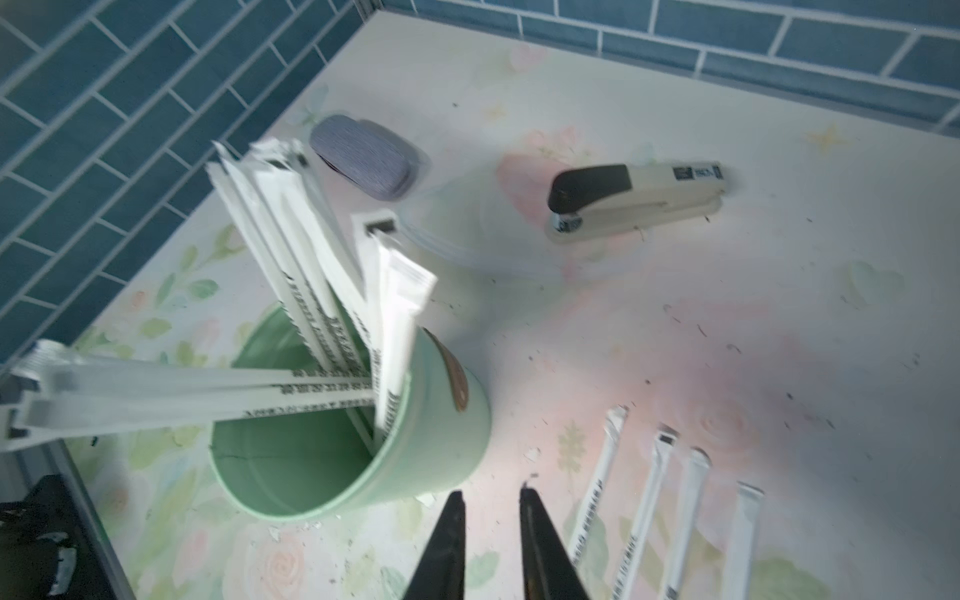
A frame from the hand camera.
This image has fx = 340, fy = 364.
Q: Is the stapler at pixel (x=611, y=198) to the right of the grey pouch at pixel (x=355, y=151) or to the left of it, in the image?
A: right
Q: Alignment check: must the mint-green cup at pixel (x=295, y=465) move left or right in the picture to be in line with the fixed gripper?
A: right
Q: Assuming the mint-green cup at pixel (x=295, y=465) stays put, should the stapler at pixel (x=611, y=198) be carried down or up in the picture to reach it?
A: down
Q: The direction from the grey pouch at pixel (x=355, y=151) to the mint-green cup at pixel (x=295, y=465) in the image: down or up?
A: down
